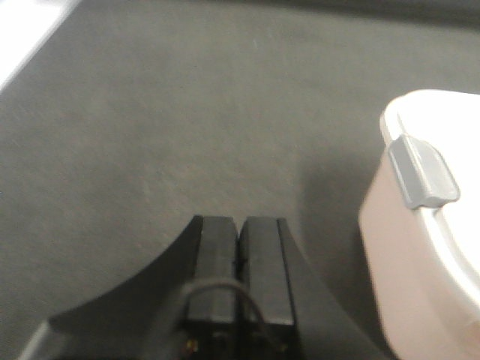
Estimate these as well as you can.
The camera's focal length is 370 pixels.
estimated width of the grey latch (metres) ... 0.036
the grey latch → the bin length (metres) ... 0.081
